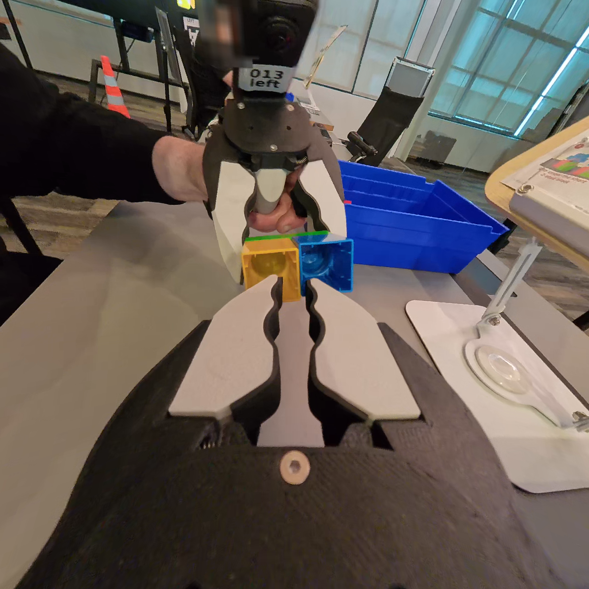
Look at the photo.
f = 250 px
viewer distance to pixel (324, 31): 380.3 centimeters.
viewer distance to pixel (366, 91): 438.1 centimeters.
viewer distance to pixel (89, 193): 31.6 centimeters.
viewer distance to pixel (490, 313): 33.6 centimeters.
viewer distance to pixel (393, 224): 35.3 centimeters.
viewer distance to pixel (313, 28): 375.1 centimeters.
